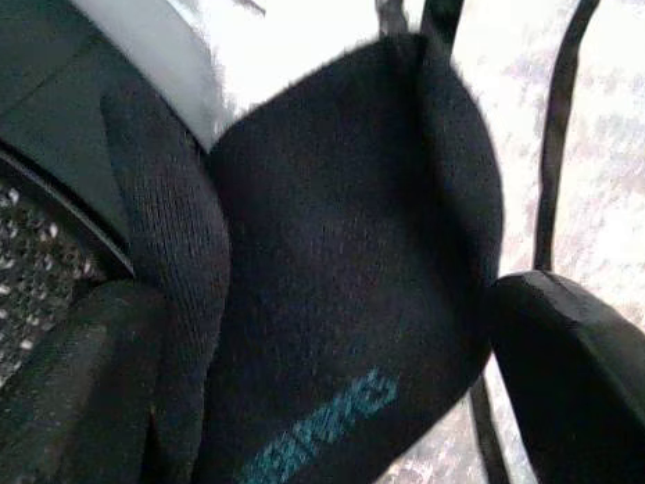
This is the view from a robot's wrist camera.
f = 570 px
Operator: Camera-to-point [222, 208] range? Roughly is fine.
Robot: 0.12 meters.
Operator: Looking at this photo, what's the depth of point [341, 423]? Roughly is fine.
Robot: 0.11 meters.
Operator: In terms of depth, which comes first from the camera: point [262, 22] or point [76, 454]?
Robot: Point [76, 454].
Operator: For this image, determine the depth of point [347, 197]. Roughly is fine.
Robot: 0.11 meters.
